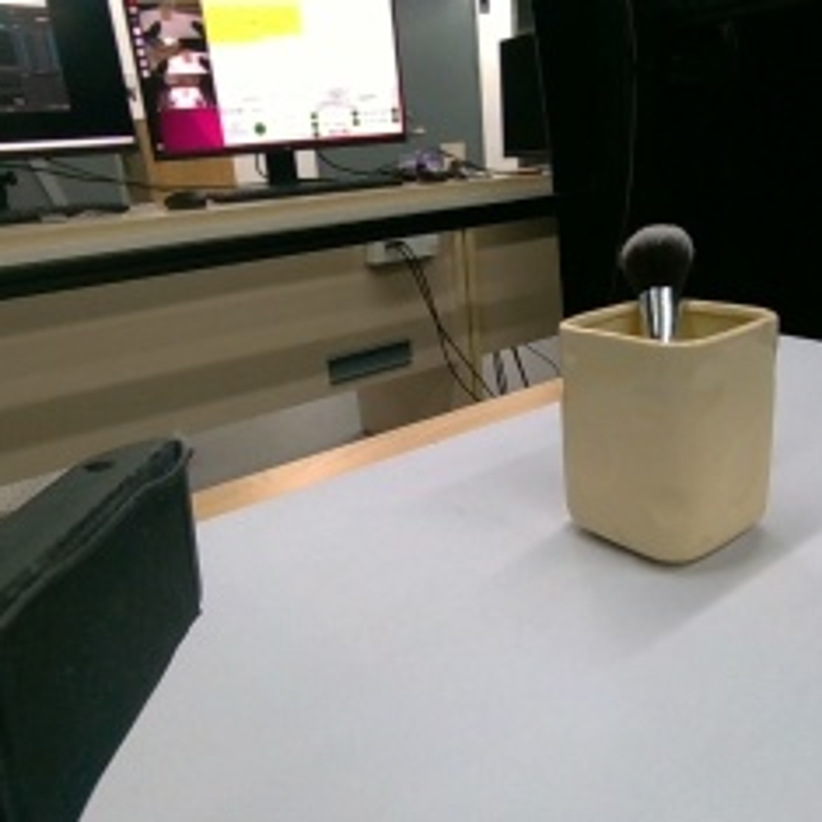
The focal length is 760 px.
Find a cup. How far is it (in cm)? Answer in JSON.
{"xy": [669, 428], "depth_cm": 32.5}
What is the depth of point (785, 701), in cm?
26.8
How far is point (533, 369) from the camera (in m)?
2.097
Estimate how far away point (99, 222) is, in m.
1.331
